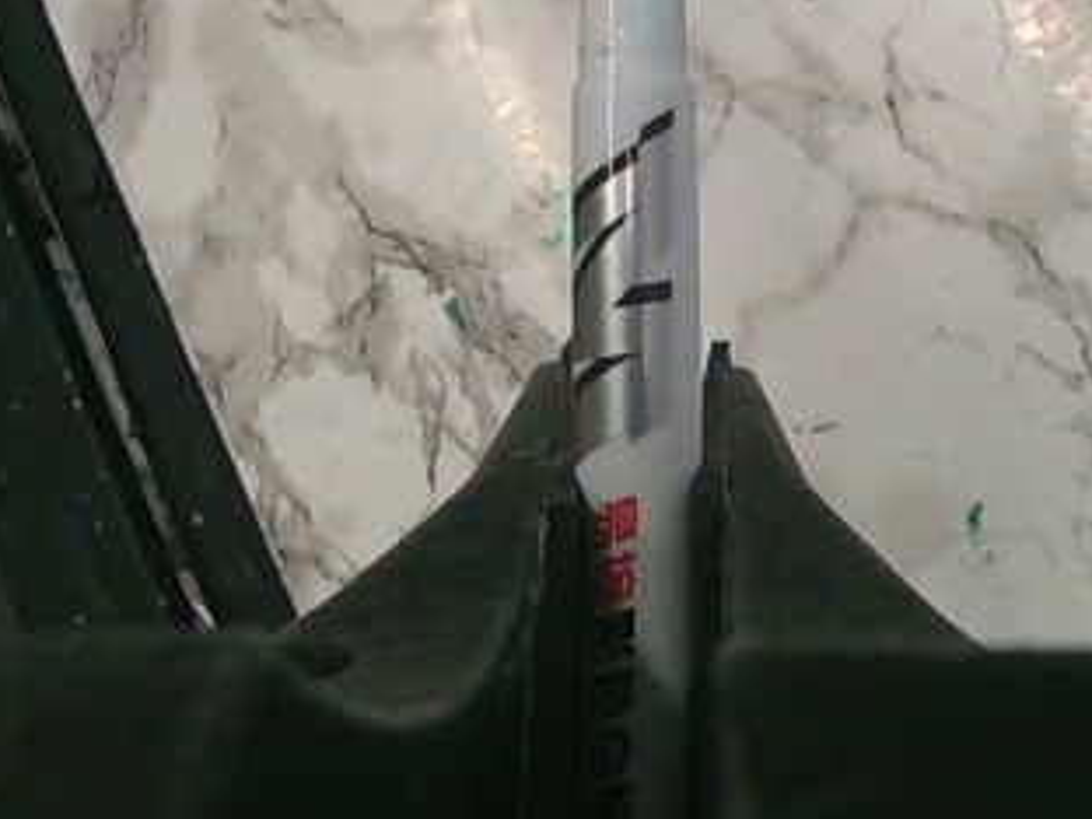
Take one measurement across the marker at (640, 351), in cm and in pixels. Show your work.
Physical size ~ 1.0 cm
Opposite edges: (572, 351), (701, 351)
Apparent size = 701 - 572 = 129 px
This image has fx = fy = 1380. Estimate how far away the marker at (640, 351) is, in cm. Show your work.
Depth = focal length * physical size / apparent size = 1380 * 1.0 / 129 = 10.7 cm
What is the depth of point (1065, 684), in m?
0.034
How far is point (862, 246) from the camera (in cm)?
31.0
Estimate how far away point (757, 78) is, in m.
0.324
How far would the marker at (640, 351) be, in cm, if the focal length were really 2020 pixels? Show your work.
Depth = focal length * physical size / apparent size = 2020 * 1.0 / 129 = 15.7 cm
